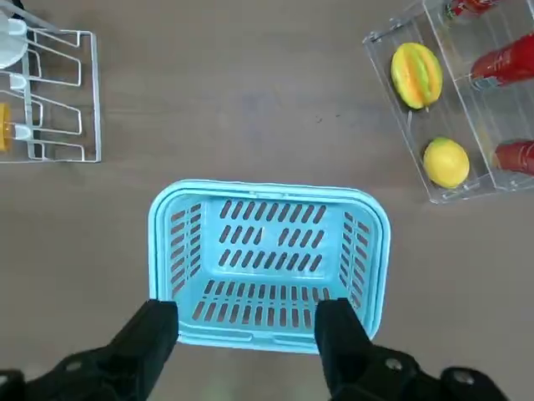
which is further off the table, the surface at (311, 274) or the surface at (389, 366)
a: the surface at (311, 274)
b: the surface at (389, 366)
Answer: b
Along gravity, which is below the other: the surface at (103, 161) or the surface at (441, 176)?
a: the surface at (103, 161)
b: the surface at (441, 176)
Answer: a
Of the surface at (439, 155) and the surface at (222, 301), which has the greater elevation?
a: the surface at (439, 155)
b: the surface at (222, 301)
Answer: b
